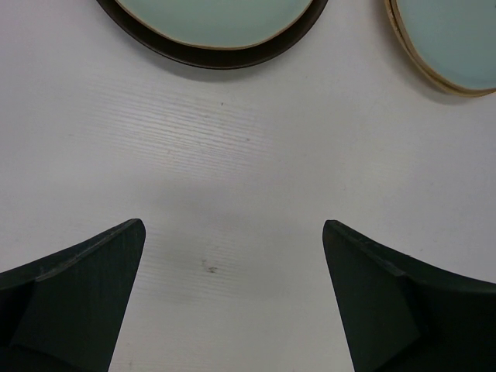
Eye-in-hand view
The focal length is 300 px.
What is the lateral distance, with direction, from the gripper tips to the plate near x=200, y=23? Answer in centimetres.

left by 3.3

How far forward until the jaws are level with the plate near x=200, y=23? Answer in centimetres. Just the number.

18.9

